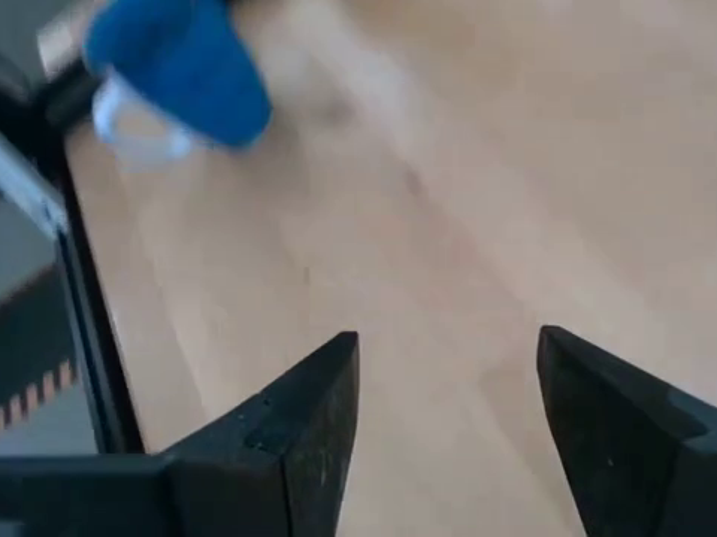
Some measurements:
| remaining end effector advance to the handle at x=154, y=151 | 315 millimeters |
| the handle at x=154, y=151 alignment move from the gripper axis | 219 millimeters left, then 7 millimeters up |
